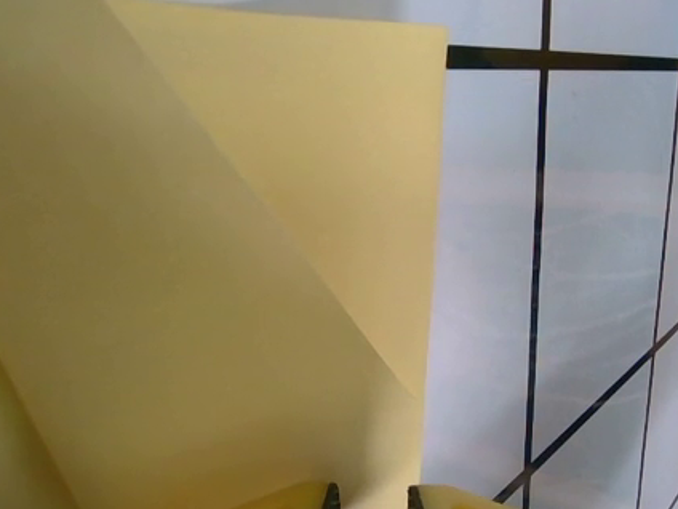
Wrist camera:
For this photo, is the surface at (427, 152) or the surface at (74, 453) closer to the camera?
surface at (74, 453)
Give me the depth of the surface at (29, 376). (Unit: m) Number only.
0.063
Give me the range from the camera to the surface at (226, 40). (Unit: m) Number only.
0.075
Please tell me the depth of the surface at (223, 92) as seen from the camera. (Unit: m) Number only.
0.076
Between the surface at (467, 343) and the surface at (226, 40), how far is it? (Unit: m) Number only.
0.077
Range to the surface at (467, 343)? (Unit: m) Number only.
0.126
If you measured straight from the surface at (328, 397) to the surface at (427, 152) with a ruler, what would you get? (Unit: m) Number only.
0.044
